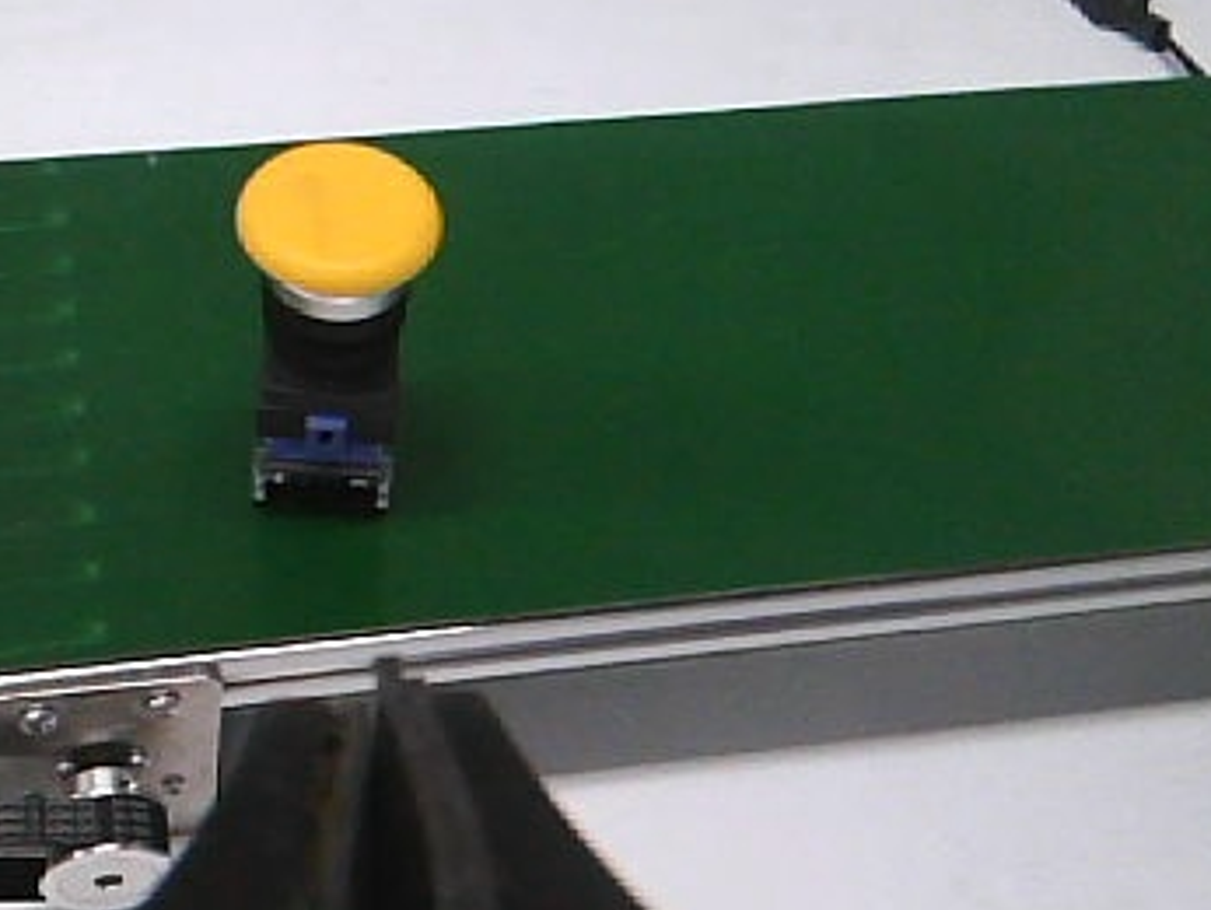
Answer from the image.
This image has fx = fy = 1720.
The true width of the yellow button seen at [341, 222] is 1.5 inches.
The distance between the camera and the yellow button seen at [341, 222] comes out to 12.8 inches.
